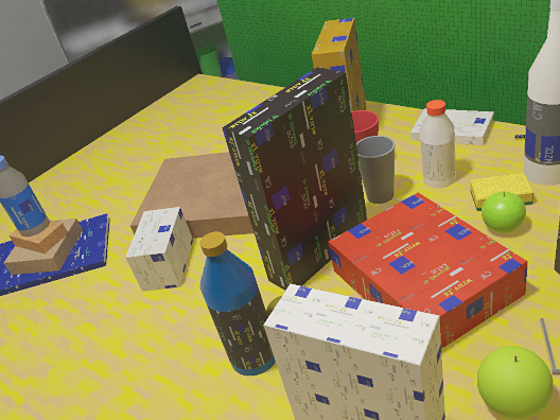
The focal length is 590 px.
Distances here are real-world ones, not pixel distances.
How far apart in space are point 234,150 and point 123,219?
46.9cm

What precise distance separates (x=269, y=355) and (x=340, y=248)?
0.620 ft

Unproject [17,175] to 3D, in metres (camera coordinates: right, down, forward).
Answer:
(-0.444, -0.058, 1.000)

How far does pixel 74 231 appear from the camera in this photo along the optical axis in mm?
1101

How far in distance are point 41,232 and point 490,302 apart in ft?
2.493

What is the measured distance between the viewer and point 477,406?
0.677 m

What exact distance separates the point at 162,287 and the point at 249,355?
0.262 m

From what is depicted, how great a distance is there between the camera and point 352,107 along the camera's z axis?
113.3cm

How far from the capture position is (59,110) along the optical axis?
1.378 metres

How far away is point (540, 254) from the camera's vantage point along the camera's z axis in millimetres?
850

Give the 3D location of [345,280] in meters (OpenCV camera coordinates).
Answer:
(0.099, 0.107, 0.885)

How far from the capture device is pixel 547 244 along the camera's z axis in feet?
2.828

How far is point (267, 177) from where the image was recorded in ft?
2.538

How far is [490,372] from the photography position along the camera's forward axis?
2.084 feet

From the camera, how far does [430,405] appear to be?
1.807 feet

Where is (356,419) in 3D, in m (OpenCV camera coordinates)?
(0.080, 0.217, 0.599)
